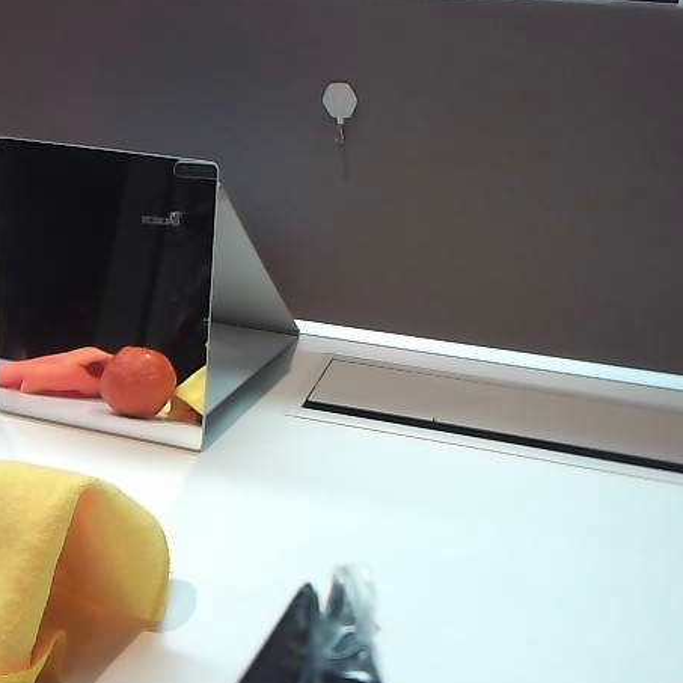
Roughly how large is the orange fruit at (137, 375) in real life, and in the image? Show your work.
Real size ≈ 5.8 cm
Edges: (137, 347), (137, 416)
Size in the image = 416 - 347 = 69 px
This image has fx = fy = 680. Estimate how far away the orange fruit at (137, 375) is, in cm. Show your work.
Depth = focal length × real size / size in the image = 680 × 5.8 / 69 = 57.2 cm
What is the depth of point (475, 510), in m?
0.510
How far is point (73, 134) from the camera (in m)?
0.692
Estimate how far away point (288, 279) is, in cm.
71.8
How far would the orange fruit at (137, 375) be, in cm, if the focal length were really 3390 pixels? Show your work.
Depth = focal length × real size / size in the image = 3390 × 5.8 / 69 = 285.0 cm
